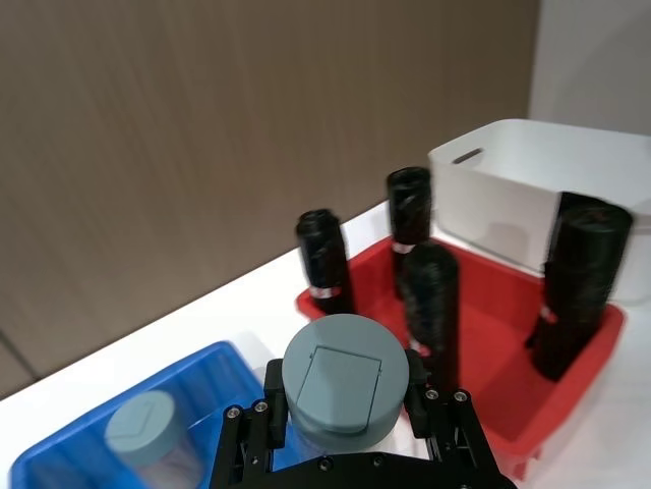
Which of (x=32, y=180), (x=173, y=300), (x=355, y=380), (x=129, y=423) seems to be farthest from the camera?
(x=173, y=300)

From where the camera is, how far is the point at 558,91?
2.674ft

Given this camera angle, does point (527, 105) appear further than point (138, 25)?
Yes

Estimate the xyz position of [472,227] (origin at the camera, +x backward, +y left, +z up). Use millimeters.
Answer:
(-543, -197, 16)

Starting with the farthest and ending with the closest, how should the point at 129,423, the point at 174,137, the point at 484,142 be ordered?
the point at 484,142, the point at 174,137, the point at 129,423

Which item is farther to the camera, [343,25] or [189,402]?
[343,25]

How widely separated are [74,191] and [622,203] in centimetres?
68.4

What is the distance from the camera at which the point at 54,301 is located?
1.450ft

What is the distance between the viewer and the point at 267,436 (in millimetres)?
149

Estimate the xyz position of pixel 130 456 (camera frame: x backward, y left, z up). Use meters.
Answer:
(-0.271, 0.134, -0.148)

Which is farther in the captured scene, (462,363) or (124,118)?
(124,118)

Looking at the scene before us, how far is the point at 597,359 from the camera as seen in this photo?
0.295 metres

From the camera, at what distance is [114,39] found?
0.391 metres

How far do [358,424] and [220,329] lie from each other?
1.216 ft

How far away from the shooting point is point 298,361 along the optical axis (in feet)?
0.534

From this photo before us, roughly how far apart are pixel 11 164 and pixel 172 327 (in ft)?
0.805

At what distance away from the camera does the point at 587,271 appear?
0.286 m

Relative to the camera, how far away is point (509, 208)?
1.557 ft

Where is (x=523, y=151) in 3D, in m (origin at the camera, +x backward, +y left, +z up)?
(-0.628, -0.308, 0.139)

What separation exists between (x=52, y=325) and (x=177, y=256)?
0.508 ft

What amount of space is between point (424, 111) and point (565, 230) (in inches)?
18.06

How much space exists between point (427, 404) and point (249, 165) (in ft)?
1.414

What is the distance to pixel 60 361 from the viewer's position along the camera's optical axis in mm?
469
